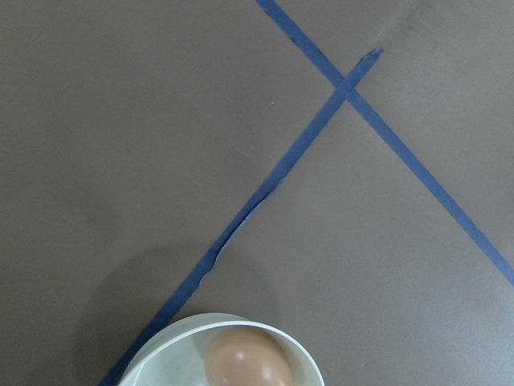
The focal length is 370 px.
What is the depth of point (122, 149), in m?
0.21
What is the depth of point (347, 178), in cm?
25.5
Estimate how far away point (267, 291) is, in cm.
24.0
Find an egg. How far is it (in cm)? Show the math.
Location: (245, 357)
Endpoints: (206, 356), (284, 356)
Size in pixels = 284 - 206 = 78 px
Actual size ≈ 4.6 cm
Depth = focal length × actual size / size in pixels = 370 × 4.6 / 78 = 21.8 cm
